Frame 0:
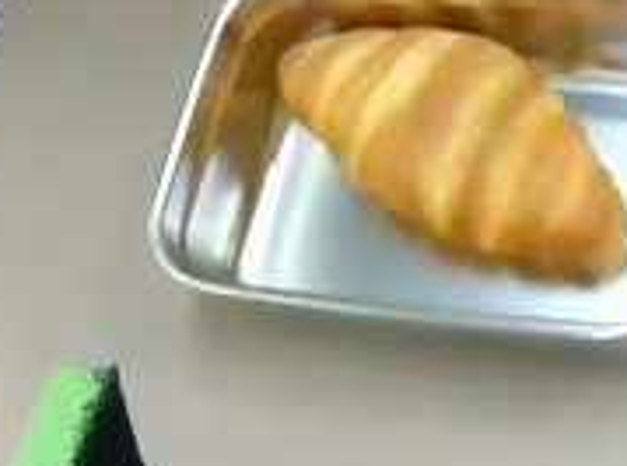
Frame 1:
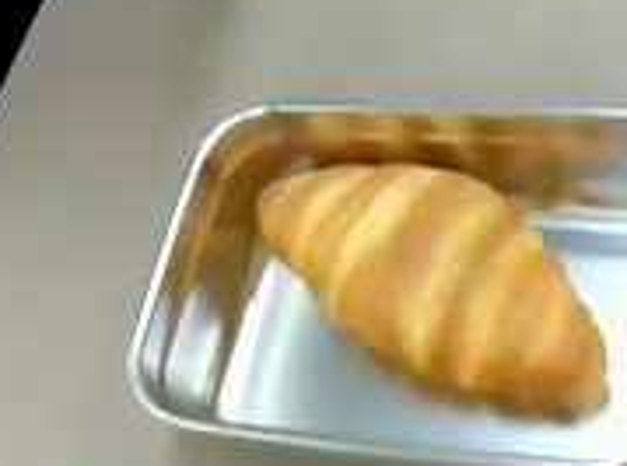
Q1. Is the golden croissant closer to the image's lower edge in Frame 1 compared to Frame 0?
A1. yes

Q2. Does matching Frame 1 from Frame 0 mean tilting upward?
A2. yes

